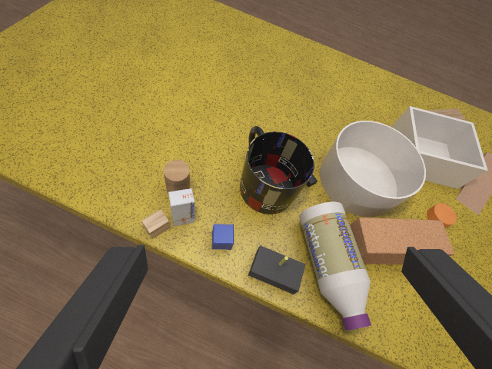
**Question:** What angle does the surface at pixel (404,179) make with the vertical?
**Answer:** 2 degrees.

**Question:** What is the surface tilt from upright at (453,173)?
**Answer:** 0 degrees.

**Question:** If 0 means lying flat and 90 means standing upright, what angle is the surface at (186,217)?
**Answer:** 90 degrees.

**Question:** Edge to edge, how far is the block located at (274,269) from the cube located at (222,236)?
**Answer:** 0.032 metres.

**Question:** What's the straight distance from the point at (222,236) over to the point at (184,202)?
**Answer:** 0.067 metres.

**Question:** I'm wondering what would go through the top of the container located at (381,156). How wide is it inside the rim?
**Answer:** 0.131 metres.

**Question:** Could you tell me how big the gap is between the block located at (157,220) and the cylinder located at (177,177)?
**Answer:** 0.031 metres.

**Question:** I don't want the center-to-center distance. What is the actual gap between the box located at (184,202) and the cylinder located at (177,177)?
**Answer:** 0.021 metres.

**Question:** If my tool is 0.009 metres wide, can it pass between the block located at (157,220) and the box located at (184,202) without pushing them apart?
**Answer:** Nope.

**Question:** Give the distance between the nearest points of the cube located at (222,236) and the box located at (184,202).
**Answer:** 0.027 metres.

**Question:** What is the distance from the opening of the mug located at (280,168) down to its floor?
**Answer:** 0.078 metres.

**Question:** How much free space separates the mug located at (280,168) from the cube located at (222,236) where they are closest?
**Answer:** 0.045 metres.

